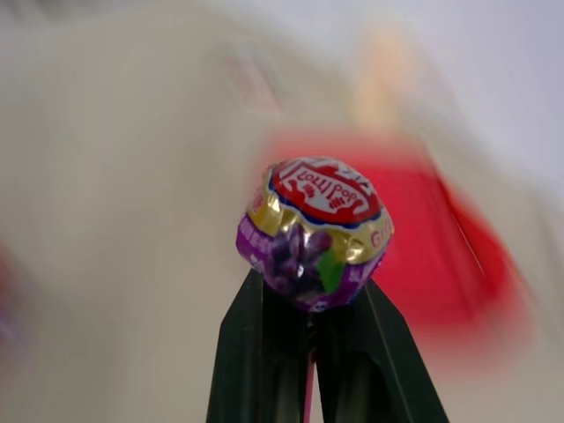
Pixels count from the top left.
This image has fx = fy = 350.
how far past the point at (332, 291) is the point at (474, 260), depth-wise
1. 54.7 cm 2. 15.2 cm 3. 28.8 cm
3
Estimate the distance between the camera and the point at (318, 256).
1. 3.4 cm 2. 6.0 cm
2
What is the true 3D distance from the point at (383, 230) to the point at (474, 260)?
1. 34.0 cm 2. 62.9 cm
1
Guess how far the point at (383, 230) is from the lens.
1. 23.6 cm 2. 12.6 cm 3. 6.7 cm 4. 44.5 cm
3
